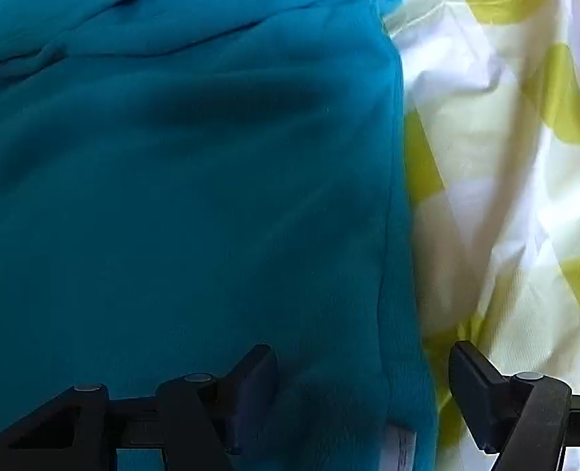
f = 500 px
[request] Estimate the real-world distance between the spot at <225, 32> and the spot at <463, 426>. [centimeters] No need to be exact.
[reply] 25 cm
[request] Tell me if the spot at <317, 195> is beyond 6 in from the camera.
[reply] yes
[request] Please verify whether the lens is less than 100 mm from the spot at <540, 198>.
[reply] no
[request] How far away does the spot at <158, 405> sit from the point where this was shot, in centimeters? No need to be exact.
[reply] 9 cm
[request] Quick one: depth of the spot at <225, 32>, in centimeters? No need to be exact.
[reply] 29 cm
